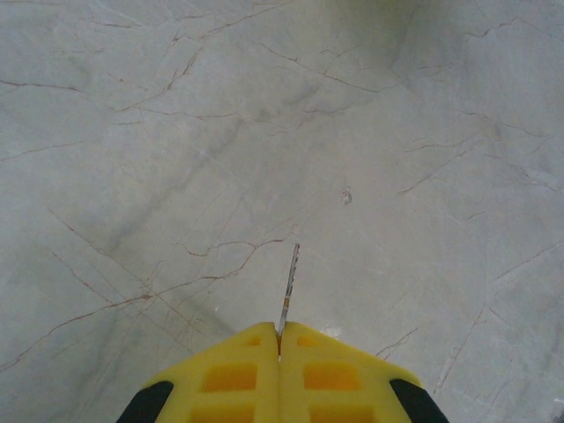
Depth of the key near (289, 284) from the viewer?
around 13.0 cm
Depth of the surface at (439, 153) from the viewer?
around 18.1 cm
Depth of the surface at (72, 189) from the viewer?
around 10.2 cm
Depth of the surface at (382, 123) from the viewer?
around 16.5 cm
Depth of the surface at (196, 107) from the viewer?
around 12.3 cm
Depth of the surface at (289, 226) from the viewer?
around 13.5 cm
